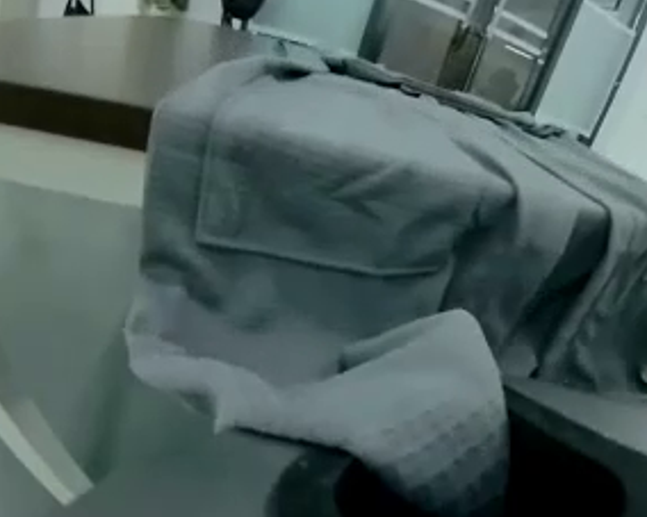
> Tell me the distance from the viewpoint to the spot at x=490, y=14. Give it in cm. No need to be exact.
Looks like 212 centimeters.
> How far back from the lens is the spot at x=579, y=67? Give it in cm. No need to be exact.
About 228 centimeters.
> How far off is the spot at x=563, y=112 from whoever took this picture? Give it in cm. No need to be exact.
It's roughly 258 centimeters from the lens.
